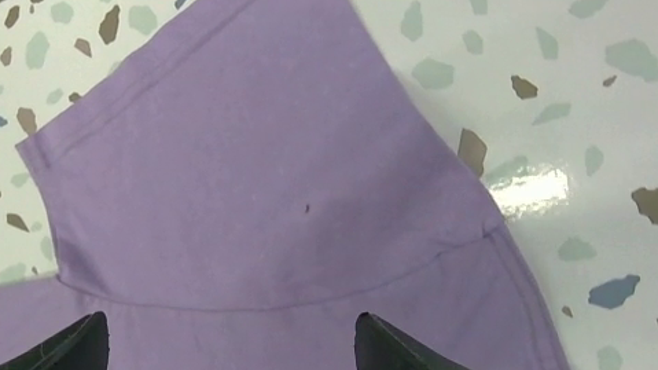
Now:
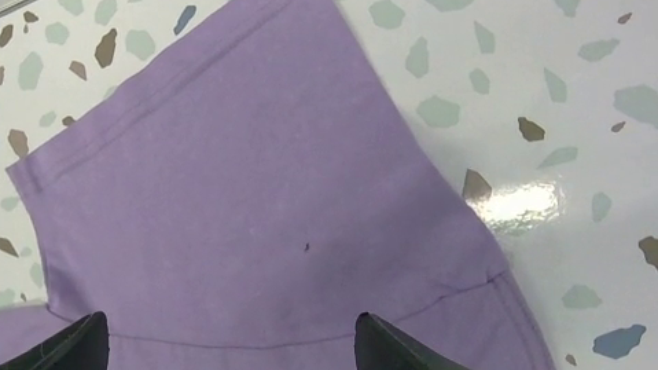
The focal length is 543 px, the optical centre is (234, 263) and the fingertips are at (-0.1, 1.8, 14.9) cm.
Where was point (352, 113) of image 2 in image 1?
[349, 78]
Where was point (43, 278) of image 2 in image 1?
[53, 250]
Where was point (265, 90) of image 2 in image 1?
[265, 58]
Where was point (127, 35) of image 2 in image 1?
[129, 11]
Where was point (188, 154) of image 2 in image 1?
[191, 124]
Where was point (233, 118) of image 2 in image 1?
[233, 87]
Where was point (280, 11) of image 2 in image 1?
out of view
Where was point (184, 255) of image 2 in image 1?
[189, 222]
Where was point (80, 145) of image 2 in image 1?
[86, 120]
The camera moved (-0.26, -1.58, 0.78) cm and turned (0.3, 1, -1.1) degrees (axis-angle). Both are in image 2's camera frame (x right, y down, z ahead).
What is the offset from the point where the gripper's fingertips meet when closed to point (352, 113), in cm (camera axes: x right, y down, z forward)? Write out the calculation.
Same point in image 1: (349, 78)
Lens distortion: small
Without the rotation = (349, 78) rotated by (-0.3, -1, 1.1) degrees = (342, 84)
Shift in y = 84 - 113 = -29 px
Pixels from centre = 84 - 263 = -179 px
Depth = (focal length × move down - pixels from centre × move ahead) / shift = (543 × (-1.58) - (-179) × 0.78) / (-29) = (-857.94 - (-139.62)) / (-29) = -718.32 / (-29) = 24.8 cm
Right of the camera = (x - centre x) × depth / focal length = (352 - 234) × 24.8 / 543 = 5.4 cm
Down from the camera = (y - centre y) × depth / focal length = (113 - 263) × 24.8 / 543 = -6.9 cm
Offset = (right, down, depth) - fingertips = (5.4, -6.9, 24.8) - (-0.1, 1.8, 14.9) = (5.5, -8.7, 9.9) cm
Between the fingers? no
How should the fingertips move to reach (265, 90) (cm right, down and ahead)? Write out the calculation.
Same point in image 1: (265, 58)
Lens distortion: small
Without the rotation = (265, 58) rotated by (-0.3, -1, 1.1) degrees = (259, 62)
Shift in y = 62 - 90 = -28 px
Pixels from centre = 62 - 263 = -201 px
Depth = (focal length × move down - pixels from centre × move ahead) / shift = (543 × (-1.58) - (-201) × 0.78) / (-28) = (-857.94 - (-156.78)) / (-28) = -701.16 / (-28) = 25.0 cm
Right of the camera = (x - centre x) × depth / focal length = (265 - 234) × 25.0 / 543 = 1.4 cm
Down from the camera = (y - centre y) × depth / focal length = (90 - 263) × 25.0 / 543 = -8.0 cm
Offset = (right, down, depth) - fingertips = (1.4, -8.0, 25.0) - (-0.1, 1.8, 14.9) = (1.5, -9.8, 10.1) cm
Between the fingers? no
